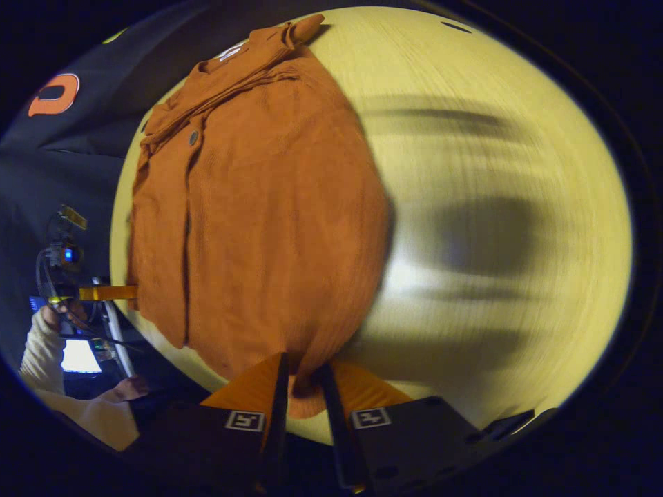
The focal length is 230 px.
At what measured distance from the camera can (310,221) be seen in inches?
5.39

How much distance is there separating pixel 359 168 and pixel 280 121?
9.2cm

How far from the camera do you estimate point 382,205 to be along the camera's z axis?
4.69 inches

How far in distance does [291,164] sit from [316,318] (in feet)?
0.391

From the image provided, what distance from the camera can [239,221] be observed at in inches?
6.38

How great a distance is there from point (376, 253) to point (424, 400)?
3.44 inches

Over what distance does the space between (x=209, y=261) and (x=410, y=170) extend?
0.589ft

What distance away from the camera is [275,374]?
0.100 metres

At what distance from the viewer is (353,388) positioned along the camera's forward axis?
0.087 meters

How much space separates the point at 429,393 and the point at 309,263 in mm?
129

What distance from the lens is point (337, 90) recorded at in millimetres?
132

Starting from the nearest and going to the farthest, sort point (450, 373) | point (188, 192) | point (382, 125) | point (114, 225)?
point (450, 373) < point (382, 125) < point (188, 192) < point (114, 225)

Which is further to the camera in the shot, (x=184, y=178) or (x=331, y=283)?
(x=184, y=178)

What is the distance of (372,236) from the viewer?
0.393 feet

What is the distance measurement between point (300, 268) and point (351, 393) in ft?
0.291

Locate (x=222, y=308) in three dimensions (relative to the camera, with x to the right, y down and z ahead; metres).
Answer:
(-0.093, 0.060, 0.168)

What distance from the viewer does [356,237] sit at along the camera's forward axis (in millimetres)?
122

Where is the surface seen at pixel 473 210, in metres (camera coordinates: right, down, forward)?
(0.081, -0.024, 0.105)

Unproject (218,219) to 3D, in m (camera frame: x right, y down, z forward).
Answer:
(-0.096, -0.030, 0.172)

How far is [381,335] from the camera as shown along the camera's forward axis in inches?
4.85

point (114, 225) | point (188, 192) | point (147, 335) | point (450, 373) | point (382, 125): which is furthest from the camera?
point (114, 225)

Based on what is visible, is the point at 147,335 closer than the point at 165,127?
No

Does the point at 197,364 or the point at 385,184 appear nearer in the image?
the point at 385,184
